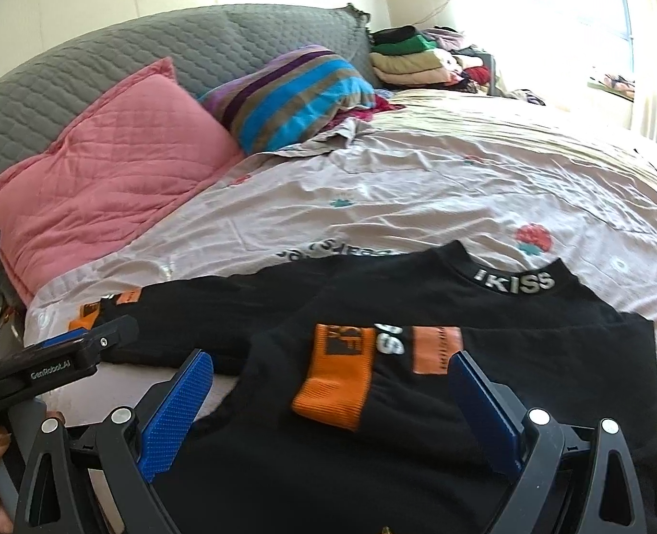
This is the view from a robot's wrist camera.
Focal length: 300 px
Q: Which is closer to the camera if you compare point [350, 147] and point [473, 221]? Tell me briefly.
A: Point [473, 221], it seems.
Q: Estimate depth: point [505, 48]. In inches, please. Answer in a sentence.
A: I'd say 64 in.
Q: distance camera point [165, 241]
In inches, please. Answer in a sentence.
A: I'd estimate 18 in.
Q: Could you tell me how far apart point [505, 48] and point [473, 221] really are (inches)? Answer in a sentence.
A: My estimate is 100 in.
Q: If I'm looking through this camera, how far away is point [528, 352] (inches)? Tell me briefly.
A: Approximately 8 in.
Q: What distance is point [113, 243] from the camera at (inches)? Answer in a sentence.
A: I'd say 19 in.
